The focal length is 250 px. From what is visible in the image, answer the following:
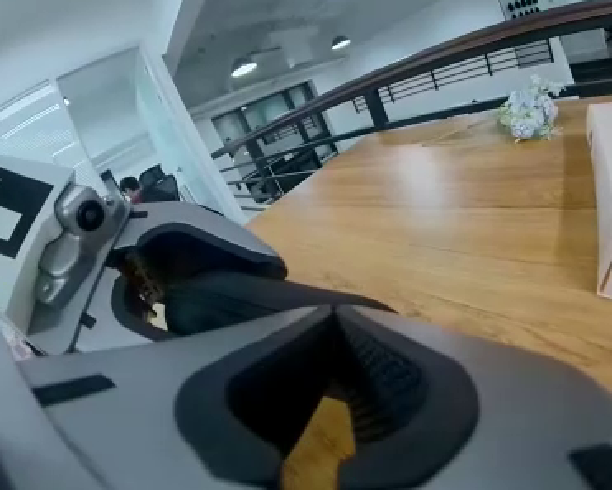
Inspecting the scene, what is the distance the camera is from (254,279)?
148 millimetres

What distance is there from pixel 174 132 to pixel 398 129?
7.737ft

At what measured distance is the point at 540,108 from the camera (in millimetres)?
285

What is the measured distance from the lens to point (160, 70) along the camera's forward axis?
1.875 m

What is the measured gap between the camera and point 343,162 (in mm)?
706

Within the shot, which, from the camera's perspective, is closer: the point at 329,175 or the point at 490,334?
the point at 490,334

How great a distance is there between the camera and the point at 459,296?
0.213 metres

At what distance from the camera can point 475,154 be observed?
380 mm

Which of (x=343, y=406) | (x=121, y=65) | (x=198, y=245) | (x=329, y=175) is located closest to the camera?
(x=198, y=245)

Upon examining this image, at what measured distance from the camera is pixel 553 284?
0.161 meters

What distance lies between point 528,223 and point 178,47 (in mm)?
2829

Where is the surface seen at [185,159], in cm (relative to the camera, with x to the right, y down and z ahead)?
(-129.0, -84.6, 241.6)

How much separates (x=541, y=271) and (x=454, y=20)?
5.813 m

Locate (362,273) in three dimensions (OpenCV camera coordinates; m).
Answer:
(0.068, 0.036, 0.308)

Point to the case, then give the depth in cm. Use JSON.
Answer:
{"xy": [233, 310], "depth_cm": 13.3}

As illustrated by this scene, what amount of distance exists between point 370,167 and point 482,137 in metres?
0.269

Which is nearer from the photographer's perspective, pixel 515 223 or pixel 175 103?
pixel 515 223

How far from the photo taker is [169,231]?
0.510 ft
